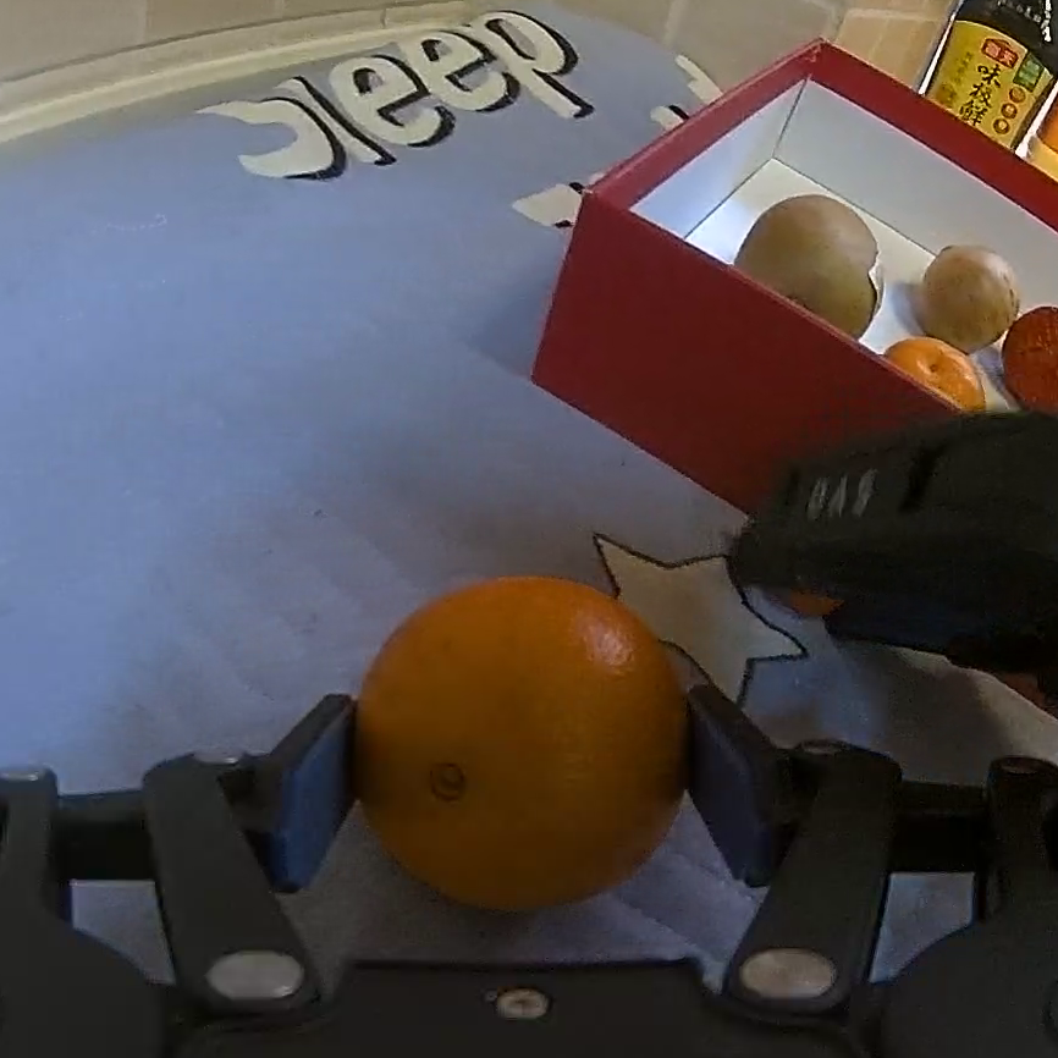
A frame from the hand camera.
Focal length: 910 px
<question>Quick one: is the big orange near (519, 720) under 25mm wide?
A) No
B) Yes</question>
<answer>A)</answer>
<question>Which of these two is further from the camera: the brown fruit near (805, 246), the big orange near (519, 720)?
A) the big orange
B) the brown fruit</question>
<answer>B)</answer>
<question>What's the 3D distance the brown fruit near (805, 246) to the red box near (723, 379)?
A) 36mm
B) 72mm</question>
<answer>B)</answer>
